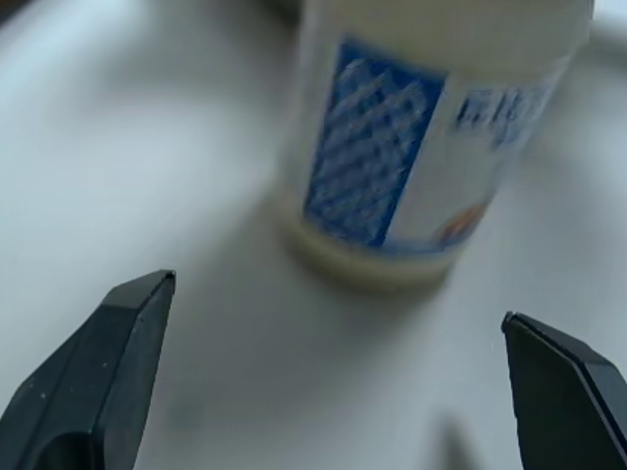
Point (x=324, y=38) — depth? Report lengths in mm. 121 mm
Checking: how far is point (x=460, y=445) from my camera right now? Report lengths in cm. 13 cm
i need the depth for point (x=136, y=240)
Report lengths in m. 0.16 m
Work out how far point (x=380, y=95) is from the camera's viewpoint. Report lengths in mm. 118 mm
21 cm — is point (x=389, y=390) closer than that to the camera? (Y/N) Y
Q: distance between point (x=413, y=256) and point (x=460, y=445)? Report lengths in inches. 2 in
